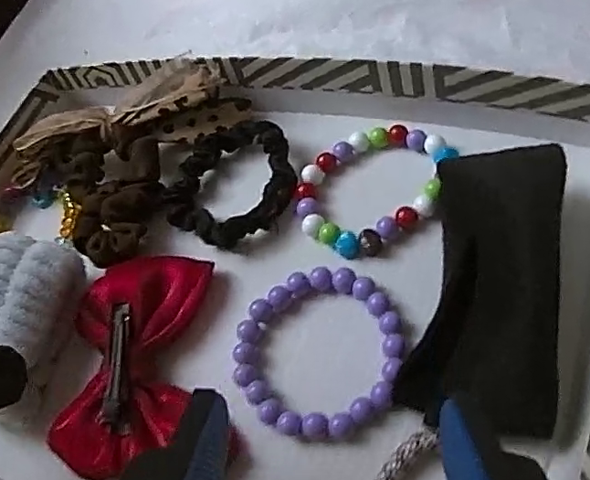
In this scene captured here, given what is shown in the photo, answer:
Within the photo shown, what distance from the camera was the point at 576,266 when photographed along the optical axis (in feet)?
0.643

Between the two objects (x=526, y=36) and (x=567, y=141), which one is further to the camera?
(x=526, y=36)

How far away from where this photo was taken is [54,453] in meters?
0.210

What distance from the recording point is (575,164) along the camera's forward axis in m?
0.220

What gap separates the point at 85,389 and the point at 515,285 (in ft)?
0.562

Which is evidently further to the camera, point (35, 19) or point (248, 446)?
point (35, 19)

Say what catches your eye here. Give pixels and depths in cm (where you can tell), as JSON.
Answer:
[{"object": "purple bead bracelet", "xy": [299, 421]}, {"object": "red bow clip", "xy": [142, 303], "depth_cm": 22.5}]

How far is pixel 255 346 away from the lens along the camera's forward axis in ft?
0.699

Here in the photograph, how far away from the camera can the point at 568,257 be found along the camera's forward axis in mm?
199

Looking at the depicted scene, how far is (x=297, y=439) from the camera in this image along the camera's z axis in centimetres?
19.3

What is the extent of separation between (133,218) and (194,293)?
0.172ft

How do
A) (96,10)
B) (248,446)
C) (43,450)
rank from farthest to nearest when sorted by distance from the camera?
(96,10), (43,450), (248,446)

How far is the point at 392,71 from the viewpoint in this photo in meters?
0.236

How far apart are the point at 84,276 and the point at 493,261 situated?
0.581 feet

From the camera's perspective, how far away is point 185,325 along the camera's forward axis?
230 mm

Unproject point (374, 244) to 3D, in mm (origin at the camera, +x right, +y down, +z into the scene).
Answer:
(32, 2, 222)

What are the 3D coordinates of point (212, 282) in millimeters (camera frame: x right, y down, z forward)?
(-36, 18, 241)

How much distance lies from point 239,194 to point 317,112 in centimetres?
5.8
